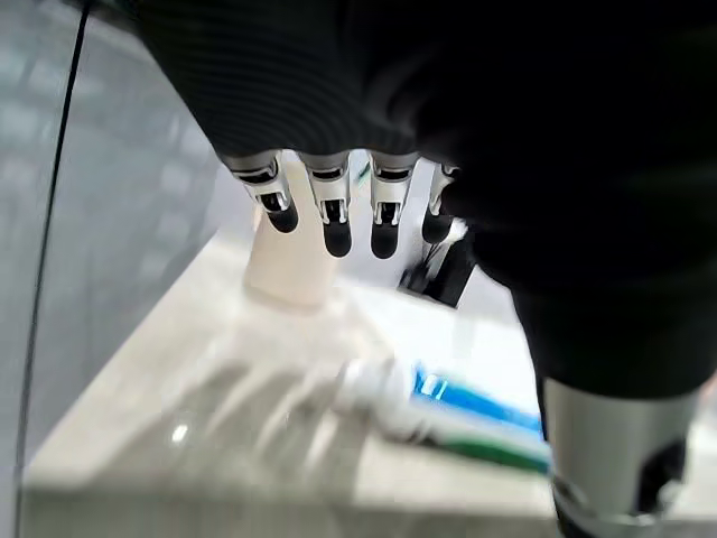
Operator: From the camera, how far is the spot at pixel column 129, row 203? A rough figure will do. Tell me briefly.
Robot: About 49 centimeters from the camera.
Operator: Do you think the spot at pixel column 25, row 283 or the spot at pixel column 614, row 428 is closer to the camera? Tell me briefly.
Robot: The spot at pixel column 614, row 428 is nearer.
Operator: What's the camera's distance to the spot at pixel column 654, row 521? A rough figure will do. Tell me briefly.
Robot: Somewhere near 7 centimeters.
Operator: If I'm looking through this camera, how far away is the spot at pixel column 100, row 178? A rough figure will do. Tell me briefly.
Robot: Depth: 47 centimeters.
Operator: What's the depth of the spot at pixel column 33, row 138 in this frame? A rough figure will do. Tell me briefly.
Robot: It's 44 centimeters away.
